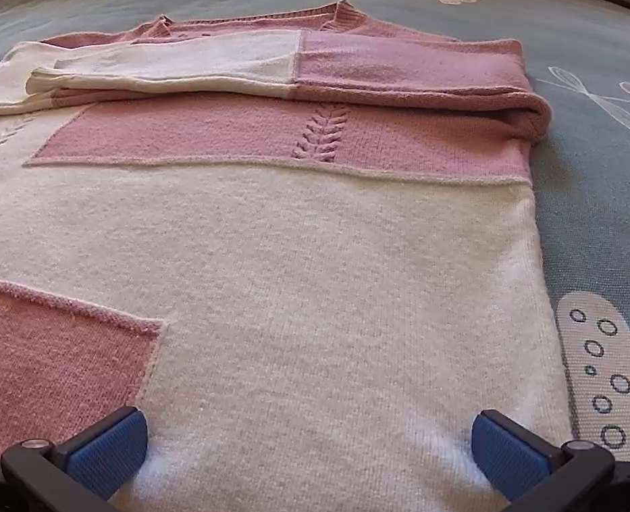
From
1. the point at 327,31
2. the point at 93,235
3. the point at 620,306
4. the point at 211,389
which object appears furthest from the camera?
the point at 327,31

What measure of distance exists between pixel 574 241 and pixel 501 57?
20.7 centimetres

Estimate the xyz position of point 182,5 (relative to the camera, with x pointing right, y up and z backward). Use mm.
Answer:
(-163, 318, -563)

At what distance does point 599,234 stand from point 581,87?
219 mm

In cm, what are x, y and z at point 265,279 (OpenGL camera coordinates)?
(-1.8, -0.9, -18.8)

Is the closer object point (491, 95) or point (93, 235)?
point (93, 235)

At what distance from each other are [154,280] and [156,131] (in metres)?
0.129

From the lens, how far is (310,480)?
12.9 cm

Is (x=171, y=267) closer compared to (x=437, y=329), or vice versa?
(x=437, y=329)

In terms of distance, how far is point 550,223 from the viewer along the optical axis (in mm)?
220

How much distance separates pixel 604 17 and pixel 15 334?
81.3 cm

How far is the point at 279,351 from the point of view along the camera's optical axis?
163mm

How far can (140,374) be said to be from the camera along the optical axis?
0.157 m

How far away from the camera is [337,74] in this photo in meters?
0.310

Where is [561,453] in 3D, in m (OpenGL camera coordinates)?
(0.050, -0.039, -0.087)

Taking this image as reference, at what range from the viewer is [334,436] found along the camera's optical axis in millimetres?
140

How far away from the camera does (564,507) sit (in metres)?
0.063

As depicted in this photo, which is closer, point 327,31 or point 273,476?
point 273,476

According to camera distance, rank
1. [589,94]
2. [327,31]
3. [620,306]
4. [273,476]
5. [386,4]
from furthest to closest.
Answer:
[386,4]
[327,31]
[589,94]
[620,306]
[273,476]

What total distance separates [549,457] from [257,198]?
16.8cm

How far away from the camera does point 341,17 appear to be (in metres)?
0.424

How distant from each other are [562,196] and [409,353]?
5.41 inches

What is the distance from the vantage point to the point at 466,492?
0.409 ft
